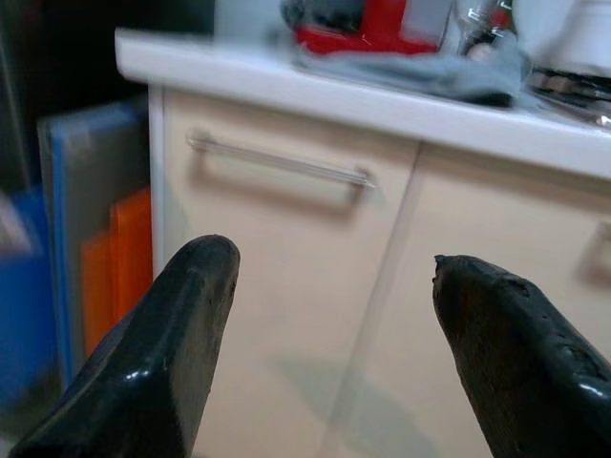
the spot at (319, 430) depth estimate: 58 cm
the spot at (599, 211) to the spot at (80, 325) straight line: 56 cm
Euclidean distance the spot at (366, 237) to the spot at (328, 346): 17 cm
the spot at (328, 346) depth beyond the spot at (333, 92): 14 cm
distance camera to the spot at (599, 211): 34 cm
